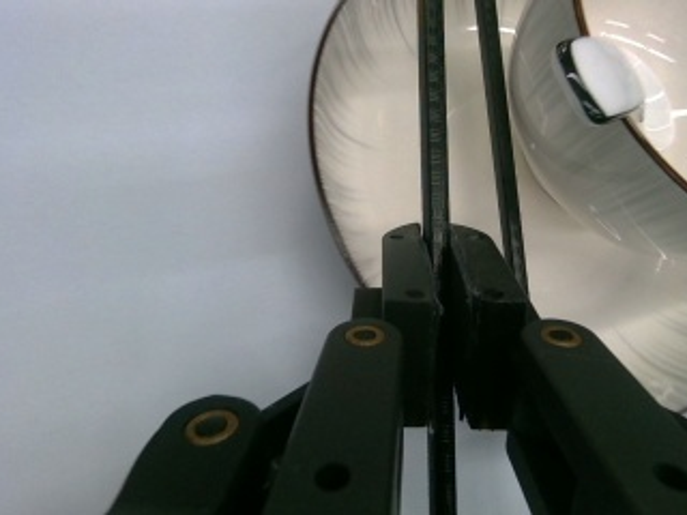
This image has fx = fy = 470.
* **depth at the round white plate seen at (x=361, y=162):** 158 mm
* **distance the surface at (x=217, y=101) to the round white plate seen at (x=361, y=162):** 53 mm
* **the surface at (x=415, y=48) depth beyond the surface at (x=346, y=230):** 29 mm
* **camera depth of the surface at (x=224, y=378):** 142 mm
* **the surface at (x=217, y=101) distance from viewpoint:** 163 mm
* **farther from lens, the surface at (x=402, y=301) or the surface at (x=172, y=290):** the surface at (x=172, y=290)
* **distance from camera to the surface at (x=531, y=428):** 72 mm
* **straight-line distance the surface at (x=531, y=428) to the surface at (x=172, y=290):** 111 mm
